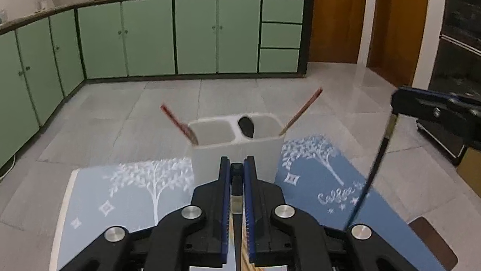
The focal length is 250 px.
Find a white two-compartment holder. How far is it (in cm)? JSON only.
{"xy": [235, 142], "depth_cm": 35.8}
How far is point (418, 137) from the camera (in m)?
1.42
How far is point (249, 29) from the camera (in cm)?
207.0
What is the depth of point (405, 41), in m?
2.16
